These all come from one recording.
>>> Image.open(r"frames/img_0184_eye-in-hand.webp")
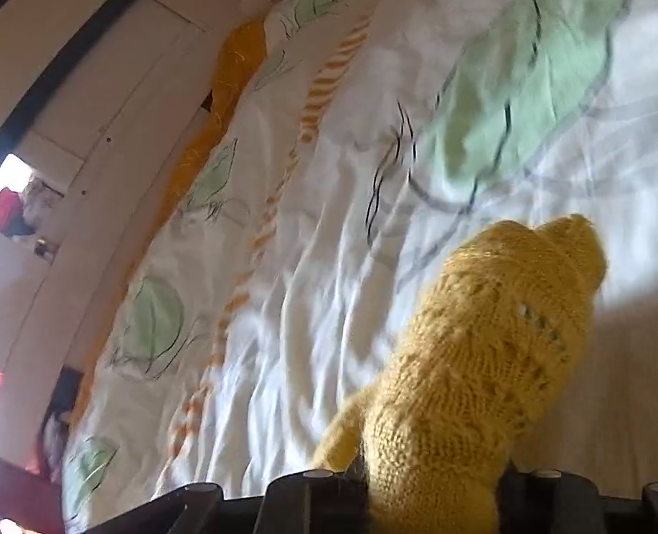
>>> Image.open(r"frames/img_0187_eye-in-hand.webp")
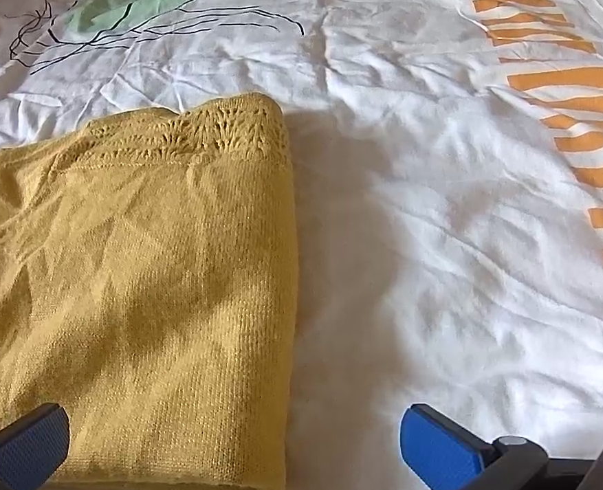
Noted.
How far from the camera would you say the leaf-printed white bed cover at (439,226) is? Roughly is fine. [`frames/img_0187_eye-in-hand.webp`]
~0.25 m
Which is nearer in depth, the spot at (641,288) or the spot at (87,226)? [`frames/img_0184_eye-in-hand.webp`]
the spot at (641,288)
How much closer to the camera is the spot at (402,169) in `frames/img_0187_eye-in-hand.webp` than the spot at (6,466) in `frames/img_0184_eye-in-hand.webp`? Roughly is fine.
0.56 m
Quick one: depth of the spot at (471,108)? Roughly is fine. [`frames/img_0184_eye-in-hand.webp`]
~0.41 m
